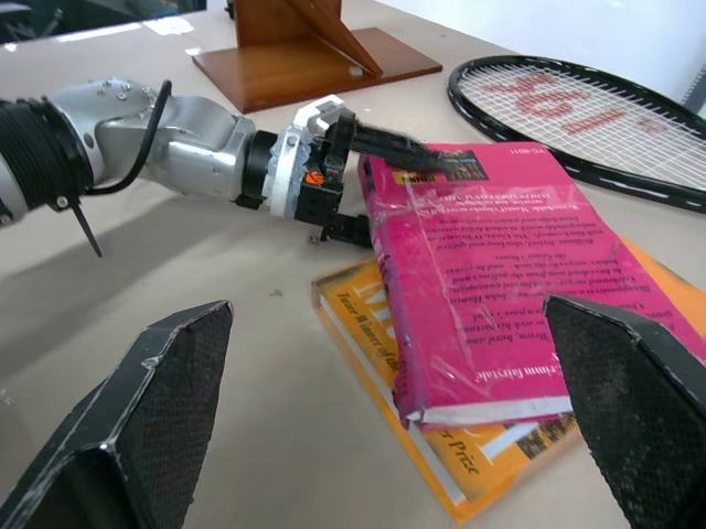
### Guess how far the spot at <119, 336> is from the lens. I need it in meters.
0.272 m.

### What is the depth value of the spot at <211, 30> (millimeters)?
653 mm.

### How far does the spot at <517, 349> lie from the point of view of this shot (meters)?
0.221 m.

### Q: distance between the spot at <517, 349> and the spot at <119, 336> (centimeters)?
23.6 cm.

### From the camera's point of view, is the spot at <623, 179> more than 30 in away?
No.

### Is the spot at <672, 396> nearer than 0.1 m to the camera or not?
Yes.

